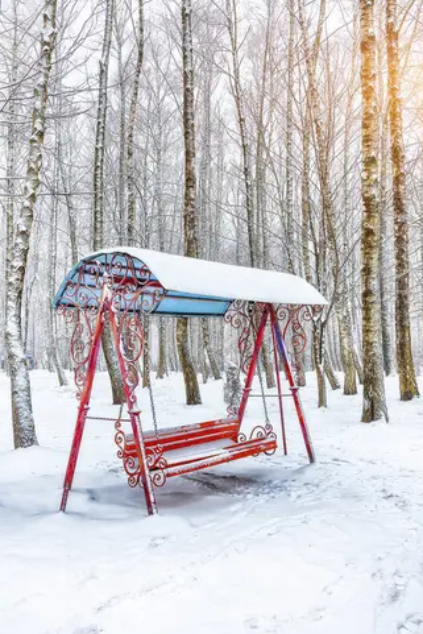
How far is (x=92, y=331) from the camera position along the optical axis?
482 centimetres

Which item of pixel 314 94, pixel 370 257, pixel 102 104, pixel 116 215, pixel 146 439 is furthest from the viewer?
pixel 116 215

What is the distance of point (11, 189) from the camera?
1417 cm

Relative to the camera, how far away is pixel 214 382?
57.1 ft

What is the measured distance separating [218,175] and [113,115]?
6551mm

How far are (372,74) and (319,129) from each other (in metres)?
1.36

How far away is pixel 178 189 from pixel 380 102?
42.8ft

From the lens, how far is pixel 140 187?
65.2 feet

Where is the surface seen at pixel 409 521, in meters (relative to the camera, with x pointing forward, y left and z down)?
(3.77, -1.64, 1.70)

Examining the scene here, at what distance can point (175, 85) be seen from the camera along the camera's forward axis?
19.6m

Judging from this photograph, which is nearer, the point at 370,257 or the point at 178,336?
the point at 370,257

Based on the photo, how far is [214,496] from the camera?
16.0 ft

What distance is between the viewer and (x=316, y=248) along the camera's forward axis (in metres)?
9.98

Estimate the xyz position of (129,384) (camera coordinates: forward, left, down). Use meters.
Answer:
(4.08, 0.71, 0.59)

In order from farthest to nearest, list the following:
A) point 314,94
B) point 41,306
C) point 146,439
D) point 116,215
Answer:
1. point 41,306
2. point 116,215
3. point 314,94
4. point 146,439

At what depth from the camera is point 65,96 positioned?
7.96 meters

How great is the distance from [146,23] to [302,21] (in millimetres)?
9680

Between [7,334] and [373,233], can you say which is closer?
[7,334]

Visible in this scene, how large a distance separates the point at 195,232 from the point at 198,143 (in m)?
13.9

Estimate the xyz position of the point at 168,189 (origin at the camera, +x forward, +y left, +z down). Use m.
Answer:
(25.26, 2.32, -6.84)

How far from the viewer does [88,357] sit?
14.5 feet

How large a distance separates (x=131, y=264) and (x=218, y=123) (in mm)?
20931

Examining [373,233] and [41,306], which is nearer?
[373,233]
